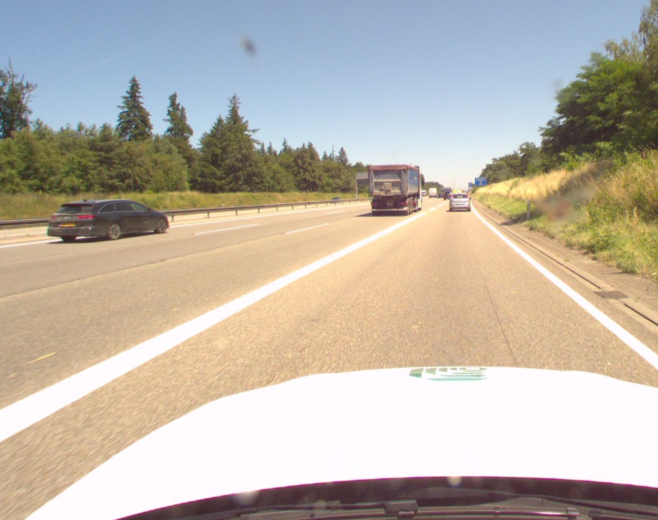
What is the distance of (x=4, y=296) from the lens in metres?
9.05

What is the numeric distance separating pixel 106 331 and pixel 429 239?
34.7ft

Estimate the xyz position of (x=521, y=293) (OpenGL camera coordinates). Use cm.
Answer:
(284, -51, -672)

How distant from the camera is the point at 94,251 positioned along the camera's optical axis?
15399 mm

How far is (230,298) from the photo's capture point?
305 inches

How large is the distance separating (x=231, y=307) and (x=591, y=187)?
46.6 ft

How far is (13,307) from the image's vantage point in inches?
321

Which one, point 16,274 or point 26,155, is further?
point 26,155

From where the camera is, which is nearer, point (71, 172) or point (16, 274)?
point (16, 274)

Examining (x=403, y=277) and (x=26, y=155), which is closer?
(x=403, y=277)

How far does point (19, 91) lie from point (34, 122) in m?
9.85

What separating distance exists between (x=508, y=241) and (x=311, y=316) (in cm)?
936

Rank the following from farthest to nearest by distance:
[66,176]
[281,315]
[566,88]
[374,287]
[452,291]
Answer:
[66,176], [566,88], [374,287], [452,291], [281,315]

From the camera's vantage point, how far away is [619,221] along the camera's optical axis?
11.4 metres

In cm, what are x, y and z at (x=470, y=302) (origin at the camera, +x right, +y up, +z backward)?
(195, -58, -639)

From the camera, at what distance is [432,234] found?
16.9 m

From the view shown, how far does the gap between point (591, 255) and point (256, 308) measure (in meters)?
6.90

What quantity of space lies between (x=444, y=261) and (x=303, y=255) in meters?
3.72

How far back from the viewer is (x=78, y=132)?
84.2m

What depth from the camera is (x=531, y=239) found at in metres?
14.0

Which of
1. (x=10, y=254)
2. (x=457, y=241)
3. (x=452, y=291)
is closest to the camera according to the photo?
(x=452, y=291)

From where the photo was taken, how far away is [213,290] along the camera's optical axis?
8253 mm

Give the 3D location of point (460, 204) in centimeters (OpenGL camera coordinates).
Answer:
(986, 393, -3408)
